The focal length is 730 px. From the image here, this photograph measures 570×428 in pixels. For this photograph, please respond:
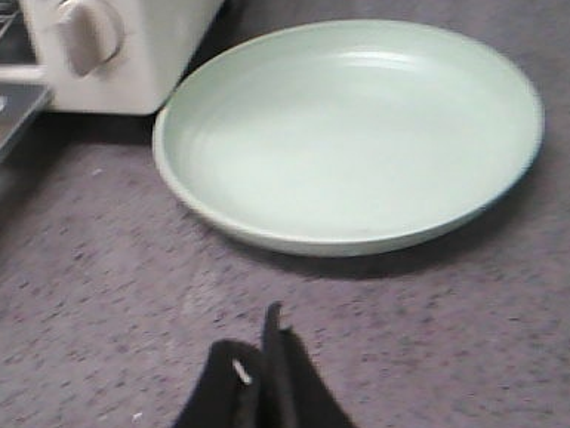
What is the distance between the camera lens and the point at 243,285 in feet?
1.096

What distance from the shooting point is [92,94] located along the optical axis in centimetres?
39.3

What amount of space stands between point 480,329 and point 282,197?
0.118m

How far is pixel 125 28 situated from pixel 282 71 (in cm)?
11.6

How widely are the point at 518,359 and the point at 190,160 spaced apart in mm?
192

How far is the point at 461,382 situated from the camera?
28.8 centimetres

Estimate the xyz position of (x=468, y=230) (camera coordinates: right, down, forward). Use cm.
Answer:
(8.6, 0.8, 35.0)

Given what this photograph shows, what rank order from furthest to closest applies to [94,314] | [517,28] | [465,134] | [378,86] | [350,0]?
[350,0]
[517,28]
[378,86]
[465,134]
[94,314]

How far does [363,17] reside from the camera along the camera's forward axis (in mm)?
518

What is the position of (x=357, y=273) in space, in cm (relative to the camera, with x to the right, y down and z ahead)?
(3.3, 2.7, 33.4)

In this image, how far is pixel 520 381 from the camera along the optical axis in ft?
0.942

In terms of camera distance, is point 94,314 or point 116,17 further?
point 116,17

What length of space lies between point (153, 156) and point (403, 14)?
0.218m

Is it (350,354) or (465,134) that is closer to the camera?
(350,354)

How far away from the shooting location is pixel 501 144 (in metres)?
0.377

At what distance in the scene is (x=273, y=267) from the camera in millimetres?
341

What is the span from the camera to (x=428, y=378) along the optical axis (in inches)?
11.43

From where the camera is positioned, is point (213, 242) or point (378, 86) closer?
point (213, 242)

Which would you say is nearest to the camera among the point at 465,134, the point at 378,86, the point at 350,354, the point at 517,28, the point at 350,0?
the point at 350,354

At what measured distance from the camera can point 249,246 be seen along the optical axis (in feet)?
1.157

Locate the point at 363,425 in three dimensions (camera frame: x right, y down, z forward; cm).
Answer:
(2.9, 7.9, 27.7)

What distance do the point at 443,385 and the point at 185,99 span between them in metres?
0.215

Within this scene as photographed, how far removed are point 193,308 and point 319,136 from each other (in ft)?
0.436
